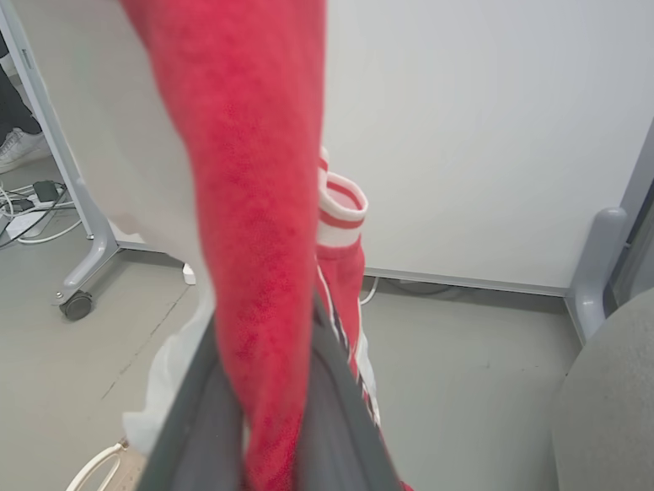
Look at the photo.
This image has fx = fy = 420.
Input: How far apart are the spot at pixel x=570, y=112 and the spot at pixel x=404, y=461 in real space, point to point? A rough figure will do. Say it as you would aloud.
Output: Fifty-two centimetres.
Input: 40 centimetres: is the spot at pixel x=420, y=129 farther than that from the camera?
Output: Yes.
Input: For this image, determine the depth of the spot at pixel x=630, y=412. A rough figure will do. Say it as you would aloud.
Output: Thirty-five centimetres.
Input: Which one's nearer, the spot at pixel x=576, y=285 or the spot at pixel x=365, y=74?
Output: The spot at pixel x=365, y=74.
